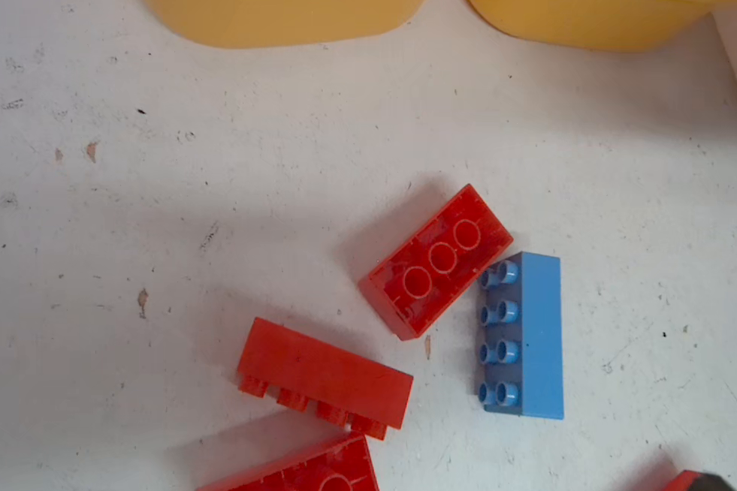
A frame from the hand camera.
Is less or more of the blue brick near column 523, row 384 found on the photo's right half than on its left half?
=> more
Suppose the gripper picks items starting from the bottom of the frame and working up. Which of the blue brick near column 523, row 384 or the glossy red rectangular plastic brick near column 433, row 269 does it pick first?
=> the blue brick
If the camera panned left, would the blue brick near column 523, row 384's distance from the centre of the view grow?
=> yes
